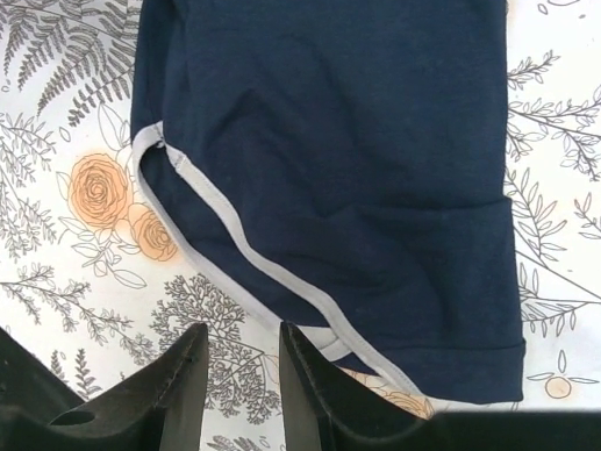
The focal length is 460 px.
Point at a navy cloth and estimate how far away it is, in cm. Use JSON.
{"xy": [343, 114], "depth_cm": 17.8}
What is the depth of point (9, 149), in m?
0.255
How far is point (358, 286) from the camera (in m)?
0.192
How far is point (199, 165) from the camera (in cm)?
20.1
